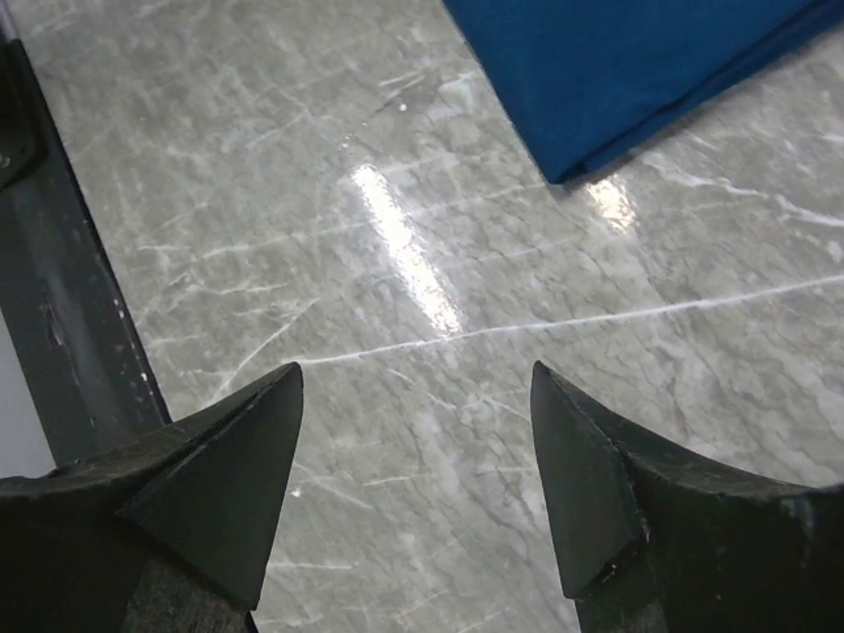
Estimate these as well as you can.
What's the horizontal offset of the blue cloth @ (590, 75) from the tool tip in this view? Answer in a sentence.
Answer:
The lateral move that lines the hand up with the blue cloth @ (590, 75) is 8.1 cm to the right.
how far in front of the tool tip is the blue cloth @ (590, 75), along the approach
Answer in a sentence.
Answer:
Projected onto the approach axis, the distance from the fingertips to the blue cloth @ (590, 75) comes to 17.0 cm.
